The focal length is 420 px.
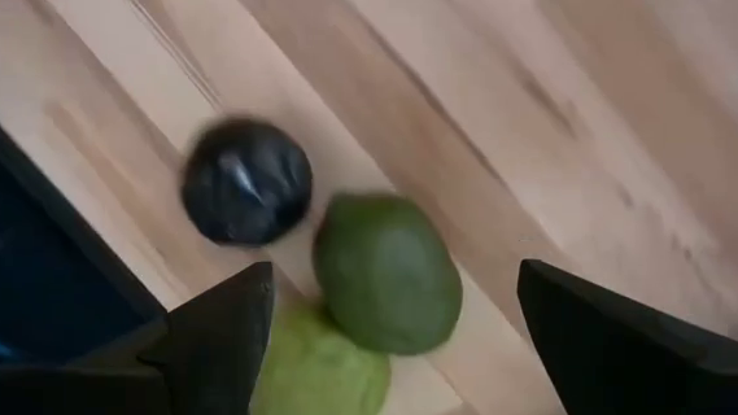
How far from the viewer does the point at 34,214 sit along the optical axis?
0.29 meters

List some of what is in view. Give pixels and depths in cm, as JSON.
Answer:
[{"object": "dark fruit", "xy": [247, 183], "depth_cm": 18.6}]

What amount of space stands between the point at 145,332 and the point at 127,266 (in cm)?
26.3

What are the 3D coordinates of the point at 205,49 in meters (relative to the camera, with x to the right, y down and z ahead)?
(-0.089, -0.085, 0.224)

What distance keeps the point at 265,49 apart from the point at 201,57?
0.04 metres

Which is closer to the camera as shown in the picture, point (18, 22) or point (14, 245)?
point (18, 22)

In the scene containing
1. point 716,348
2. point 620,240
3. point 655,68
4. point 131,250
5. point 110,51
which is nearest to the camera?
point 716,348

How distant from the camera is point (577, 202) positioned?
0.20 metres

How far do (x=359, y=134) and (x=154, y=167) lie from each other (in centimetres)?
13.5

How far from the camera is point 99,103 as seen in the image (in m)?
0.25

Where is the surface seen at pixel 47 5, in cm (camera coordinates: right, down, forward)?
(-18.8, -11.8, 23.8)

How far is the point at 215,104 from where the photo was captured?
233 mm

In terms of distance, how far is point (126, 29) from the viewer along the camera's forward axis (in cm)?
23.1

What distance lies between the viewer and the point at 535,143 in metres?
0.20

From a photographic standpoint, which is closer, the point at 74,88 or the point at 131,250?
the point at 74,88

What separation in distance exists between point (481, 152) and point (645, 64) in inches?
3.01

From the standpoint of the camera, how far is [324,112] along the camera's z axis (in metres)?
0.22

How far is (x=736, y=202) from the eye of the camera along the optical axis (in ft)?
0.62
